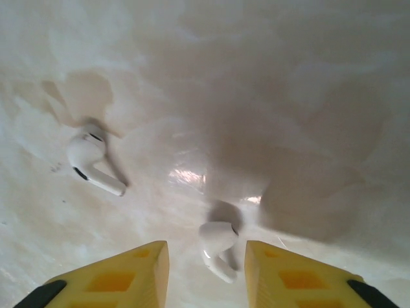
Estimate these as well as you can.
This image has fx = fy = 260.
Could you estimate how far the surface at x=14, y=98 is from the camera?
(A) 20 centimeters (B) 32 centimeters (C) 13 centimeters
C
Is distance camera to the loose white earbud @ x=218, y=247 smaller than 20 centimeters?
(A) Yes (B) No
A
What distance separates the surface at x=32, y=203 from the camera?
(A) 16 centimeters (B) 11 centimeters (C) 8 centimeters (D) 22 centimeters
A
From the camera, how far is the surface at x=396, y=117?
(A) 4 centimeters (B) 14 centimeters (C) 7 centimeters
C
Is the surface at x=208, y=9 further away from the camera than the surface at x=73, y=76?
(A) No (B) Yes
A
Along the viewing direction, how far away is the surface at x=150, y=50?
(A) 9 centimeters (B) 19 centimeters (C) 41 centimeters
A
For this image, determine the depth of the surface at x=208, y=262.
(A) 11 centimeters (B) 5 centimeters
A
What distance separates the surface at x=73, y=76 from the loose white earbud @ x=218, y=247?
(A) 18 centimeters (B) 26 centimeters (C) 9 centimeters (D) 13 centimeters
C
